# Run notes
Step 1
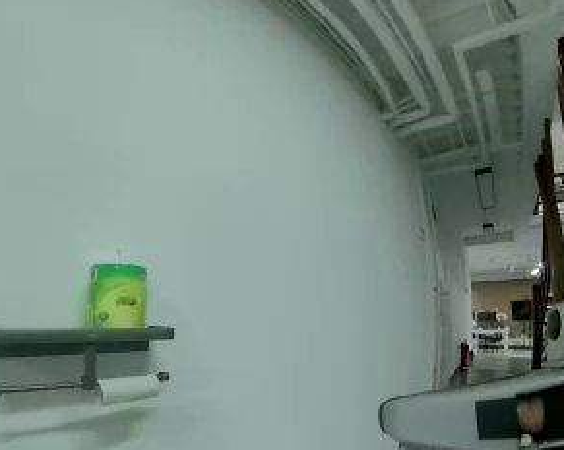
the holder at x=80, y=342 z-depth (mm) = 302
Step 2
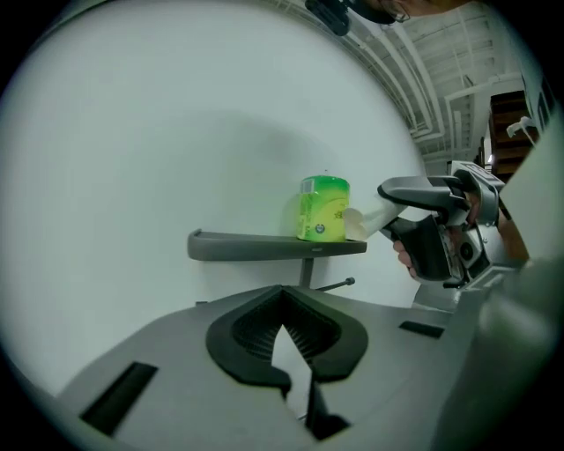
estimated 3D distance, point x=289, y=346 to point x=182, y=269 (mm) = 307
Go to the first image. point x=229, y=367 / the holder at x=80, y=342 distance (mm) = 387
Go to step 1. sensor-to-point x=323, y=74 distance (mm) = 1595
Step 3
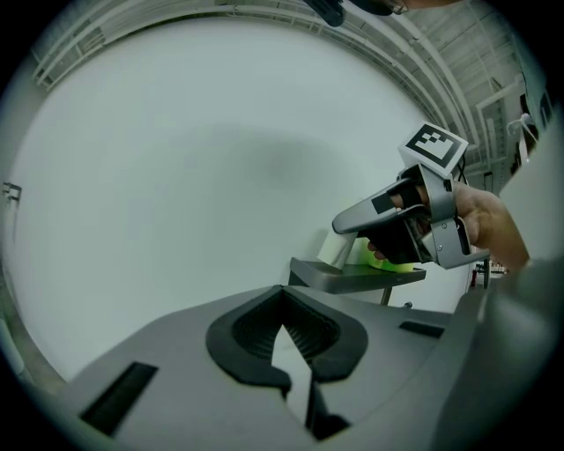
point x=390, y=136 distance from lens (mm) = 341
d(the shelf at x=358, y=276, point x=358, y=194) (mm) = 199
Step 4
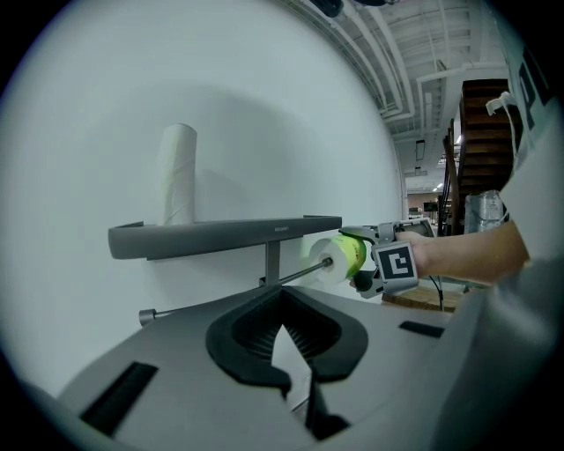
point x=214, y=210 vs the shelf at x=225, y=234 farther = point x=214, y=210
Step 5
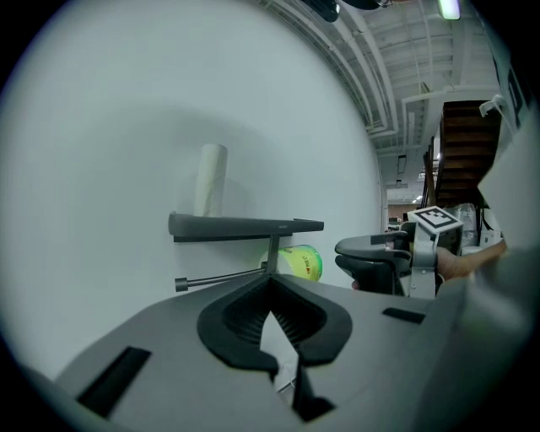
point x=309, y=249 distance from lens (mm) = 247
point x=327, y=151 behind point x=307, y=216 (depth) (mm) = 90
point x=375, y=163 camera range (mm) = 1606
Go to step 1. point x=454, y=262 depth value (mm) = 2866
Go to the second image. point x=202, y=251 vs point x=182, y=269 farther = point x=182, y=269
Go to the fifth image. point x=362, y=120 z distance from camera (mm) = 1311
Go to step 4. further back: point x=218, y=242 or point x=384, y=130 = point x=384, y=130
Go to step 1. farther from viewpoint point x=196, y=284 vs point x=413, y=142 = point x=413, y=142
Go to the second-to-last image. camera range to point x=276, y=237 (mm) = 132
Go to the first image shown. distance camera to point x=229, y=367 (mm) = 608
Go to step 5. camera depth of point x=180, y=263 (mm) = 183
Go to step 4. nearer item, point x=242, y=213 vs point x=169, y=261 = point x=169, y=261
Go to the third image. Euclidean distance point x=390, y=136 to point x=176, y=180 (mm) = 629
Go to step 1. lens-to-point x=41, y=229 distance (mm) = 385
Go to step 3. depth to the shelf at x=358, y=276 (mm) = 130
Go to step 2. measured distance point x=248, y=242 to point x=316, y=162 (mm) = 256
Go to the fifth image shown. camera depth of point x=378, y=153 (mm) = 2028
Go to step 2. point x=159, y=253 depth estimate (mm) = 159
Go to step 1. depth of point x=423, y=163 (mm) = 3085
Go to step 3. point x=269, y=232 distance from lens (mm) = 207
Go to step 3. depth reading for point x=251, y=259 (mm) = 197
